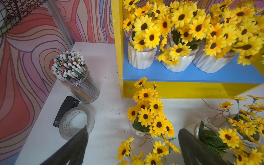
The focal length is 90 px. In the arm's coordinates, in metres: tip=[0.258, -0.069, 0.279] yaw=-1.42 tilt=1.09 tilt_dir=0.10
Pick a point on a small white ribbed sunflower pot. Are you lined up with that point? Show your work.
Small white ribbed sunflower pot: at (145, 116)
Spot straight below the gripper: (126, 143)
Error right in the picture: about 0.041 m
Error up in the picture: about 0.048 m
Picture right, in the arm's axes = (cos(yaw), sin(yaw)) = (cos(-1.42), sin(-1.42)) = (0.150, -0.989)
Picture up, in the arm's axes = (-sin(yaw), cos(yaw)) = (0.989, 0.150)
Move = error right * picture right + error up * picture up = 0.041 * (0.150, -0.989) + 0.048 * (0.989, 0.150) = (0.054, -0.033) m
New position = tip + move = (0.258, -0.069) + (0.054, -0.033) = (0.312, -0.102) m
Length of the move = sqrt(0.054^2 + (-0.033)^2) = 0.063 m
Lined up (within 0.02 m)? 0.063 >= 0.02, so no
